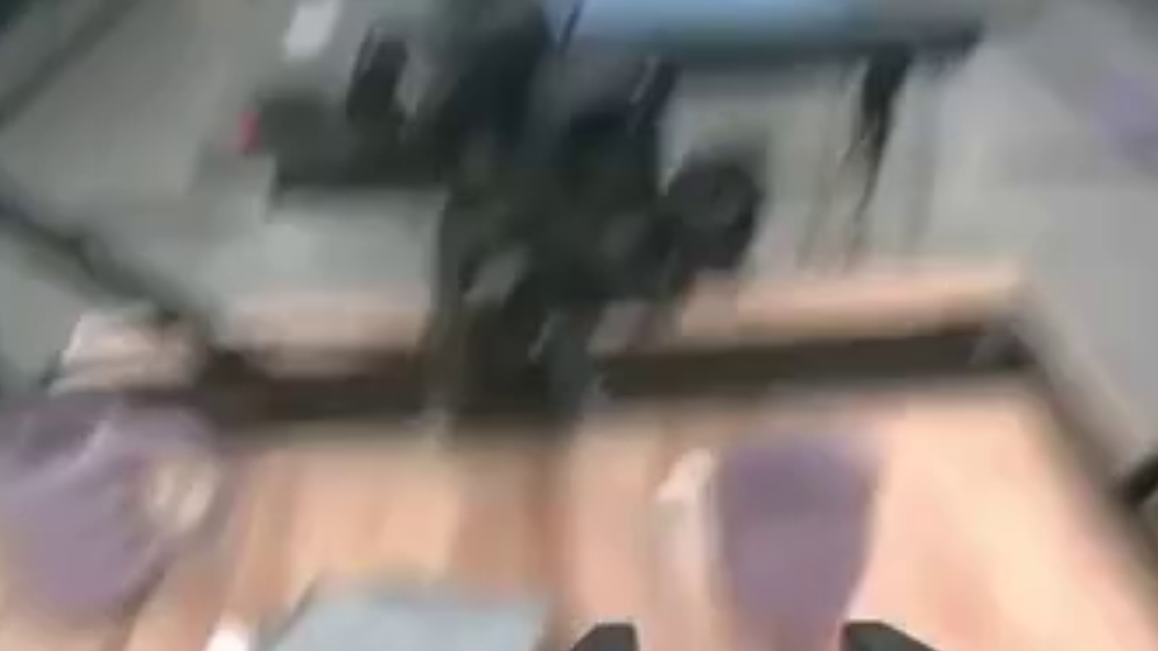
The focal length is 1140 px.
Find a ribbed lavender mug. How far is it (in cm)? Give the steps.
Pixel: (85, 467)
Edge pixels: (6, 542), (200, 431)
Span in pixels = √((200 − 6)² + (542 − 431)²) = 224 px
True span ≈ 11.7 cm
Depth = focal length × true span / span in pixels = 1140 × 11.7 / 224 = 59.5 cm
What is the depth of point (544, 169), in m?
0.595
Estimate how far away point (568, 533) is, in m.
0.700
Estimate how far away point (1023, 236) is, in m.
2.881
